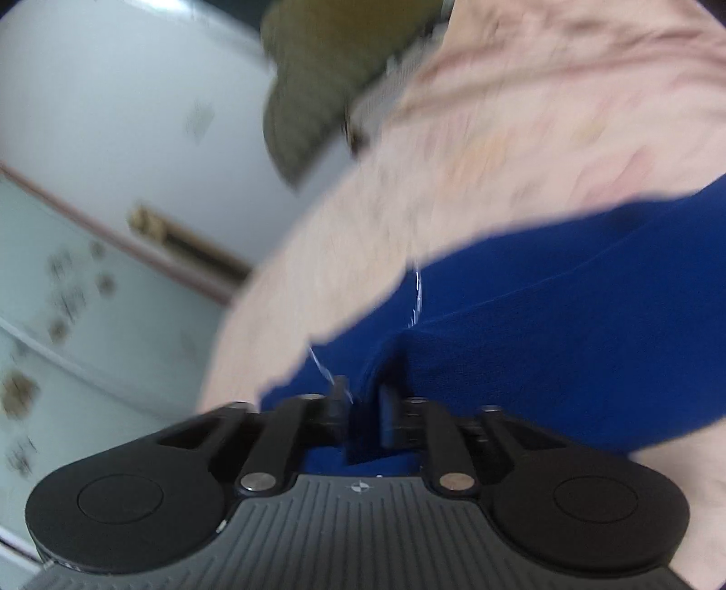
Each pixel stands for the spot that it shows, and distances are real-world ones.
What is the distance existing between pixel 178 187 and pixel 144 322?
2.099 ft

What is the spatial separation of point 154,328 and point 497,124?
1499 millimetres

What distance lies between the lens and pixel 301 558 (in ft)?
0.13

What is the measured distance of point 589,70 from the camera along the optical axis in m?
0.20

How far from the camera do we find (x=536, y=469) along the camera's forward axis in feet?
0.18

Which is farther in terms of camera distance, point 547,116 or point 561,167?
point 547,116

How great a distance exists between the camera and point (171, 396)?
1.16 meters

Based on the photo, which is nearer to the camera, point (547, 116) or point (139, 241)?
point (547, 116)

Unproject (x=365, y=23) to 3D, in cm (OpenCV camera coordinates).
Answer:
(2.8, -114.0, 102.2)

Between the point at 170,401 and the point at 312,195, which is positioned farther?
the point at 312,195

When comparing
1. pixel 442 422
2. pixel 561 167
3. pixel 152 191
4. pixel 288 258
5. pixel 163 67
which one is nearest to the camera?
pixel 442 422

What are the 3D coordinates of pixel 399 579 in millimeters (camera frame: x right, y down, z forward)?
(6, 38, 35)

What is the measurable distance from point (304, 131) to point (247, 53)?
45.1 cm

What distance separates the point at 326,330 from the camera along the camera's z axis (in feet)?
1.41

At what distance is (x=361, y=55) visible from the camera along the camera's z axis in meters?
1.11

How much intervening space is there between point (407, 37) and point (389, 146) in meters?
1.01

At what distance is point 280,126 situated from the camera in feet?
4.12

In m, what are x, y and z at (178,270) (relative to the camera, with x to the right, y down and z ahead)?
(-0.951, -0.180, 1.598)

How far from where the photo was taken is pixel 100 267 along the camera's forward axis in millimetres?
1272

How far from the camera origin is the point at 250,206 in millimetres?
1476

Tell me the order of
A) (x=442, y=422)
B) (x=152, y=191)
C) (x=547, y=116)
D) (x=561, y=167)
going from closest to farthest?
(x=442, y=422), (x=561, y=167), (x=547, y=116), (x=152, y=191)

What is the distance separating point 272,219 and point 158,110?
2.572 ft

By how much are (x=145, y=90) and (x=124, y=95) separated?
0.394 feet
